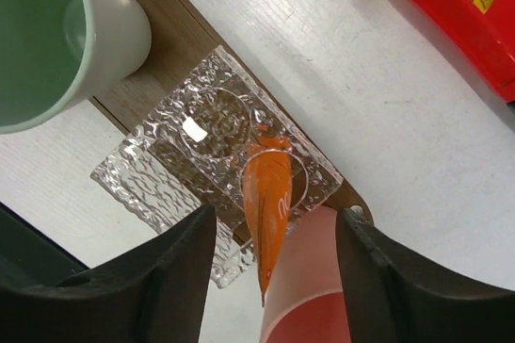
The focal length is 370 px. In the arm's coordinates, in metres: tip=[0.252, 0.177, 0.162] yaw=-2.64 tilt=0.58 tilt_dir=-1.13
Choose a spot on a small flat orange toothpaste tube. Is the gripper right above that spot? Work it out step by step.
Small flat orange toothpaste tube: at (266, 213)
Spot straight below the gripper: (273, 196)
Gap right in the picture ≈ -0.003 m
Gap up in the picture ≈ -0.005 m
Picture right, in the arm's axes = (cos(yaw), sin(yaw)) = (cos(-2.64), sin(-2.64)) = (-0.877, -0.481)
Picture up, in the arm's axes = (-sin(yaw), cos(yaw)) = (0.481, -0.877)
Move = gap right × picture right + gap up × picture up = -0.003 × (-0.877, -0.481) + (-0.005) × (0.481, -0.877) = (0.000, 0.006) m
Goal = tip + move = (0.252, 0.177) + (0.000, 0.006) = (0.252, 0.183) m
Distance to move = √(0.000² + 0.006²) = 0.006 m
Lined up (within 0.02 m)? 0.006 < 0.02, so yes
